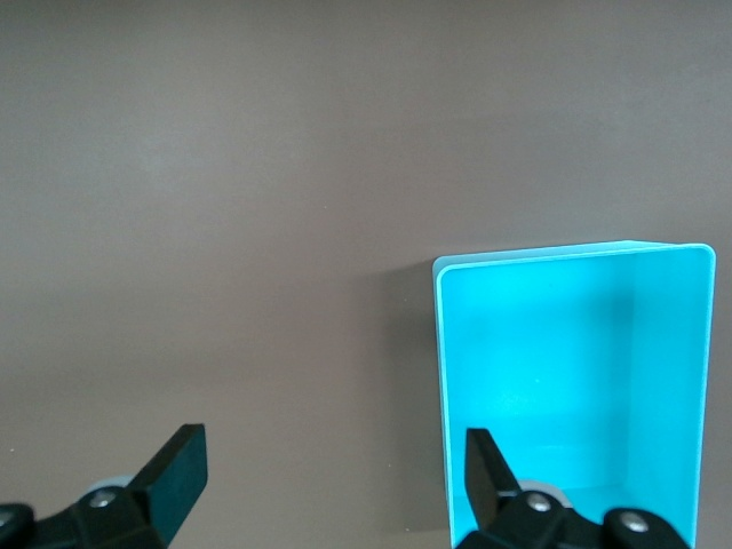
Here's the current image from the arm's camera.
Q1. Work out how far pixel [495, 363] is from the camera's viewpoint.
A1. About 50.8 centimetres.

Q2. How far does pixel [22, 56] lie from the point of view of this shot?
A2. About 44.9 centimetres.

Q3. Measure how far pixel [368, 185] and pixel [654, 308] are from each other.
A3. About 32.7 centimetres.

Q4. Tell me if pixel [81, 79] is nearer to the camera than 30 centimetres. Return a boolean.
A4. False

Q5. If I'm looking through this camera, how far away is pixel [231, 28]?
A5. About 44.1 centimetres.

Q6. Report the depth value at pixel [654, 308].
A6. About 46.1 centimetres.

